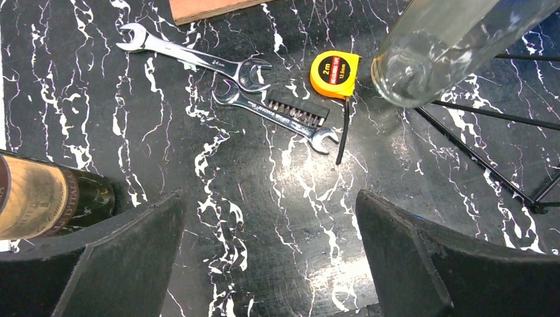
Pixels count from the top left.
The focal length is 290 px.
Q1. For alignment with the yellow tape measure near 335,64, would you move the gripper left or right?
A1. right

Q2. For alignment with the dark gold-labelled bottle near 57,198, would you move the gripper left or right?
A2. left

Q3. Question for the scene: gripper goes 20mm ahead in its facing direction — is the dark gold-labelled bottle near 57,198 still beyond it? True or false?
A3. true

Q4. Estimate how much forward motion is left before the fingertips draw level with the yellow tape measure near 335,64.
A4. 23.6cm

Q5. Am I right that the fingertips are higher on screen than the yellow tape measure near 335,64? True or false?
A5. false

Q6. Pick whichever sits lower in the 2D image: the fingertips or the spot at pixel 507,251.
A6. the spot at pixel 507,251

